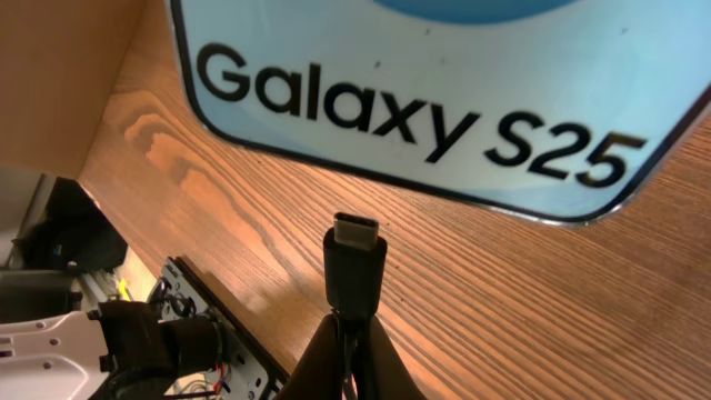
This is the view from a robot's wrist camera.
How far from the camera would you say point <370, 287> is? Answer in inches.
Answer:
3.3
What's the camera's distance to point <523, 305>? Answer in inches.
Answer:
11.3
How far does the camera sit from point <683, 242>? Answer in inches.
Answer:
9.6
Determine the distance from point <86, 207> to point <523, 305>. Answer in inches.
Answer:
87.6
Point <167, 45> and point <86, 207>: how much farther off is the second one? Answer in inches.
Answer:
49.5
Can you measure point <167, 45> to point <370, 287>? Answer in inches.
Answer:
27.7
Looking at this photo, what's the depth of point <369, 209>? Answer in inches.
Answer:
14.7
